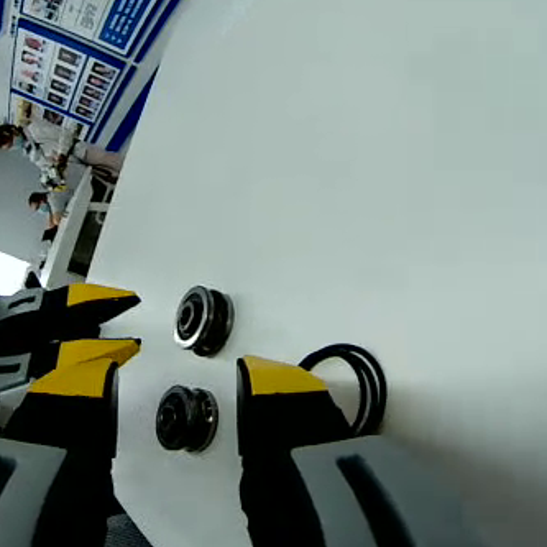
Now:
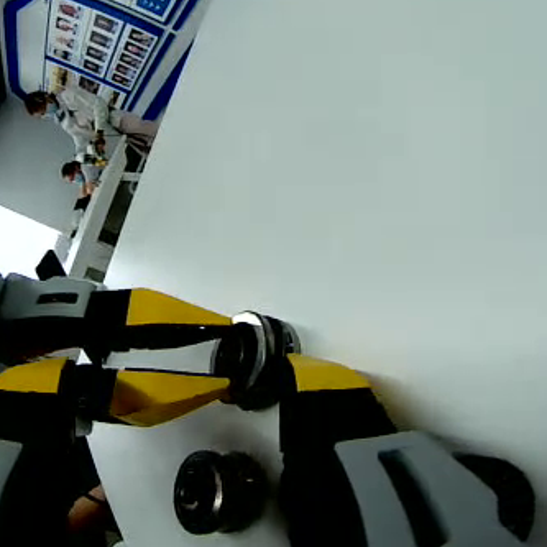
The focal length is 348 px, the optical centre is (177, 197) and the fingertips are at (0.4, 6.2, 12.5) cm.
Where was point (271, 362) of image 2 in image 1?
[214, 322]
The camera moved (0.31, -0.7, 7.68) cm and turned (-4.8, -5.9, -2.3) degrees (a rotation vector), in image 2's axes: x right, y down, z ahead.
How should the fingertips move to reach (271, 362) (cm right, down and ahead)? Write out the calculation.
Match in image 1: (214, 322)
Lens distortion: too large to triangulate
Depth: about 11.7 cm
Right of the camera: about 3.5 cm
Down from the camera: about 6.2 cm
From the fingertips = (right, down, depth) - fingertips = (3.5, 6.2, 11.7) - (0.4, 6.2, 12.5) = (3.1, 0.0, -0.8) cm
Would the fingertips close on that exact spot? maybe
